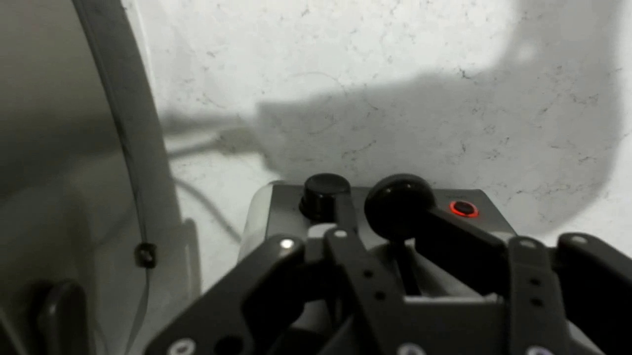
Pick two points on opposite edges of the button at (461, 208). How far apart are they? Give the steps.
True size ~ 1.6 cm
Edge pixels: (448, 206), (478, 211)
Size in the image = sqrt((478 - 448)**2 + (211 - 206)**2) = 30 px
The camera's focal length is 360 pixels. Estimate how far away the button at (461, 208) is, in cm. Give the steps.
Distance = focal length * true size / size in the image = 360 * 1.6 / 30 = 19.2 cm
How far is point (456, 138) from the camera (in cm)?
23.6
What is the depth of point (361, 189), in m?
0.220
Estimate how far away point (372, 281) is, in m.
0.094
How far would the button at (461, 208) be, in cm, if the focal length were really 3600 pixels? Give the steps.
Distance = focal length * true size / size in the image = 3600 * 1.6 / 30 = 192.0 cm
